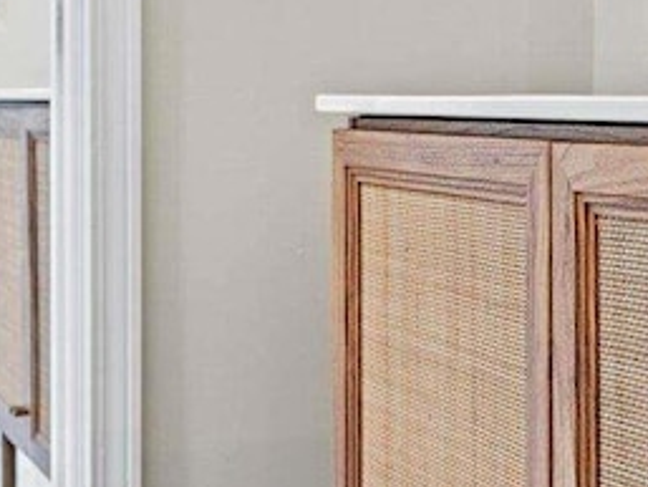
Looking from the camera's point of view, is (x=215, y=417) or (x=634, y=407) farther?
(x=215, y=417)

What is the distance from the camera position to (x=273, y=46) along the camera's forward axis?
2.14m

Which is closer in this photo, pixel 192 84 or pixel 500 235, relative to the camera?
pixel 500 235

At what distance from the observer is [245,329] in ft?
7.07

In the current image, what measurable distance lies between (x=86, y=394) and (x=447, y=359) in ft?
2.06

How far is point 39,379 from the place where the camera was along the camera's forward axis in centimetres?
282

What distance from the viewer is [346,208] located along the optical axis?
1.84m

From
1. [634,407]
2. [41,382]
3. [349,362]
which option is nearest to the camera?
[634,407]

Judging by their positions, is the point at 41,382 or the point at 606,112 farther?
the point at 41,382

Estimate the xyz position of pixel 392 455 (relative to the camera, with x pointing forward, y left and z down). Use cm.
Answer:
(177, -8, 23)

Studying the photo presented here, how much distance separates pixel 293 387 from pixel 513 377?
2.39ft

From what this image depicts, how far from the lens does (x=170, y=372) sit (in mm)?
2119

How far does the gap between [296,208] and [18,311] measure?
0.95 meters

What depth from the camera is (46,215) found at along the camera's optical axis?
2787mm

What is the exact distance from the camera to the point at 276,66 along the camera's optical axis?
7.05 ft

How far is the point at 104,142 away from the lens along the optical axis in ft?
6.75

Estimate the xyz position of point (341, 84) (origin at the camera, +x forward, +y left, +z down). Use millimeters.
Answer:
(2185, -24, -218)

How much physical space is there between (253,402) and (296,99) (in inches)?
16.2

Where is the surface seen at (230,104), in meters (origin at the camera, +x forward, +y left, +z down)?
(2.13, 0.12, -0.18)

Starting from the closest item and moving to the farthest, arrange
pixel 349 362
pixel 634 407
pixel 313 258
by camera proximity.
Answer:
pixel 634 407
pixel 349 362
pixel 313 258

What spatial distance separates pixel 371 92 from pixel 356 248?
0.43m

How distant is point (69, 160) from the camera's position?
6.83ft

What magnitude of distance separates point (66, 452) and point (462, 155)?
2.64 feet
